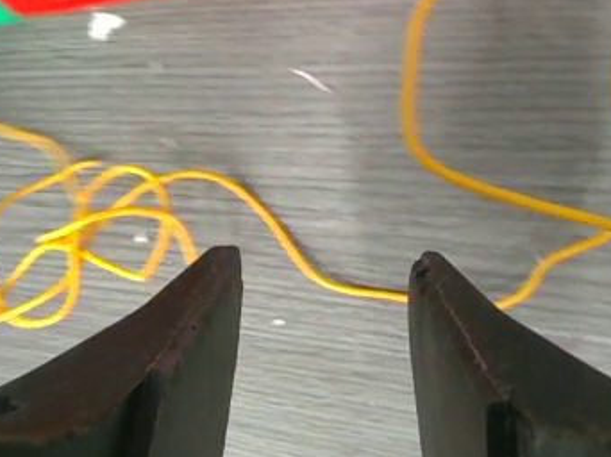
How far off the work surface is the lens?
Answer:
17 cm
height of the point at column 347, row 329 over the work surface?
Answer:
0 cm
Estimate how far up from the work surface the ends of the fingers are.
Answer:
5 cm
